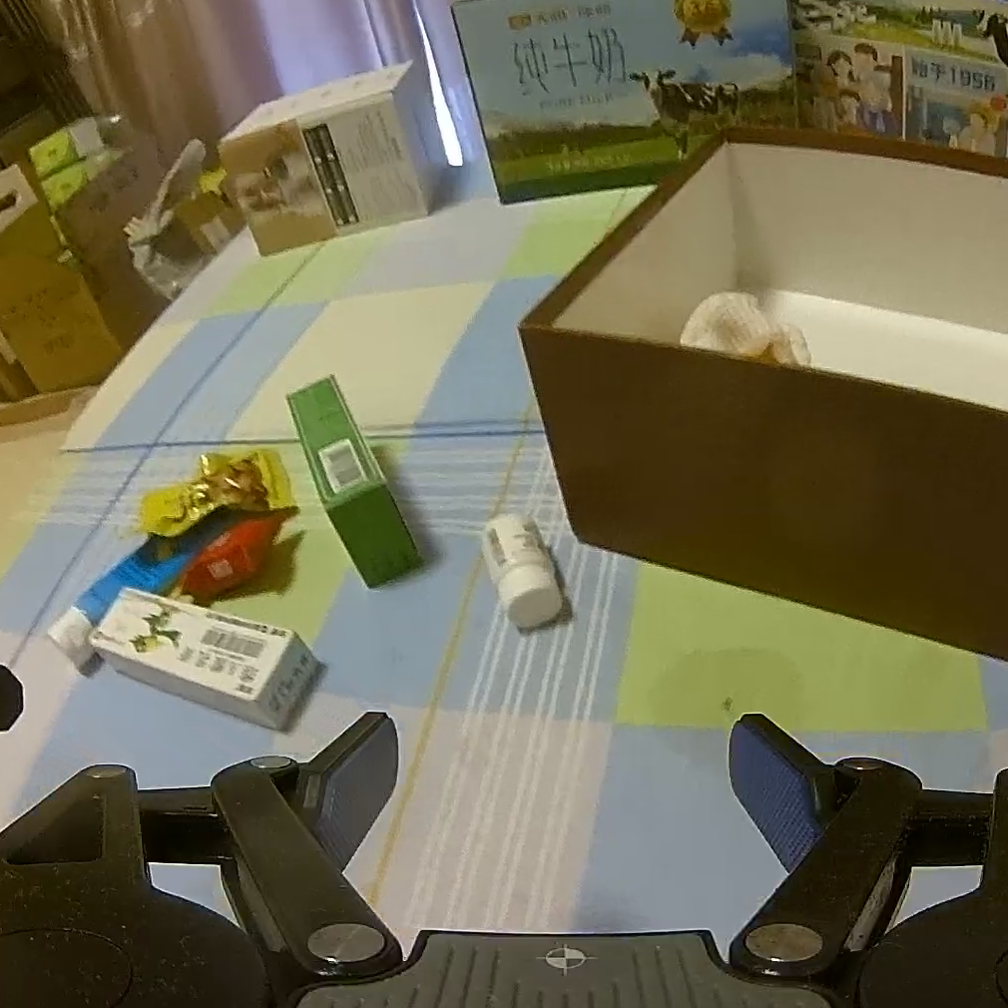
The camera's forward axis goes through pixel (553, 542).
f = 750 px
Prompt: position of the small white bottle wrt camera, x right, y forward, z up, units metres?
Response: (-0.022, 0.318, 0.000)

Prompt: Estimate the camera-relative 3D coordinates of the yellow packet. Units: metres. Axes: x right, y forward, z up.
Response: (-0.186, 0.410, 0.039)

